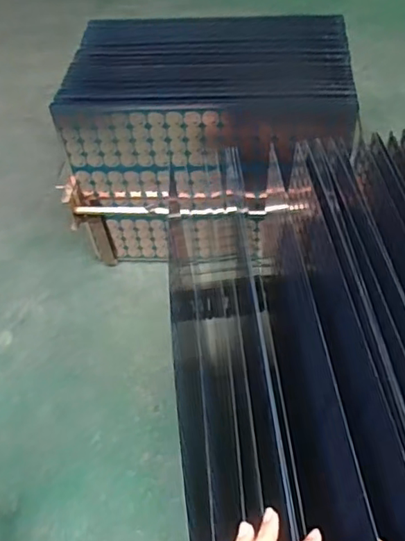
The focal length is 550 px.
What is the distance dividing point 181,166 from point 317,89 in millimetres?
289

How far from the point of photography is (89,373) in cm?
111.1

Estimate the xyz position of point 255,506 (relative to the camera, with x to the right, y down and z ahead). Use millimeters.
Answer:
(41, 184, 417)

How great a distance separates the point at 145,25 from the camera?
1.20 m

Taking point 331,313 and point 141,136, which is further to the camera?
point 141,136

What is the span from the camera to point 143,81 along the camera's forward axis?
105.6 centimetres

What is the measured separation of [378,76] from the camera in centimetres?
170.8

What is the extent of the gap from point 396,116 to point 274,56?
72.2cm

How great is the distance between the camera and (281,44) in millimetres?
1118

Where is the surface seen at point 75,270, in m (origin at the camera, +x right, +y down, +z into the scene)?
(-0.295, 0.001, 1.281)

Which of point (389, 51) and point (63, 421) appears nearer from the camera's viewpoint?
point (63, 421)

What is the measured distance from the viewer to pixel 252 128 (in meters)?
1.00

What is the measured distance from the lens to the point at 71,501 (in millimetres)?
936

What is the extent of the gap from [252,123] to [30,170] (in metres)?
0.79

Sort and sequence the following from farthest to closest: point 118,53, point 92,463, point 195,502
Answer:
1. point 118,53
2. point 92,463
3. point 195,502

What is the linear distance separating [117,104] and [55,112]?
0.12m

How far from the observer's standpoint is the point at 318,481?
0.52 m

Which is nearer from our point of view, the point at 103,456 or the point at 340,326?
the point at 340,326

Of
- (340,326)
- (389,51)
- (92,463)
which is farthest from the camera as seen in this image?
(389,51)

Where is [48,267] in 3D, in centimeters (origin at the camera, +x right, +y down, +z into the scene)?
(-35.8, -0.6, 129.2)

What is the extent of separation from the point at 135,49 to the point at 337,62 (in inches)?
15.69

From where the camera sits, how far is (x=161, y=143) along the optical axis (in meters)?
1.05

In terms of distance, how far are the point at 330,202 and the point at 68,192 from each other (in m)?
0.66
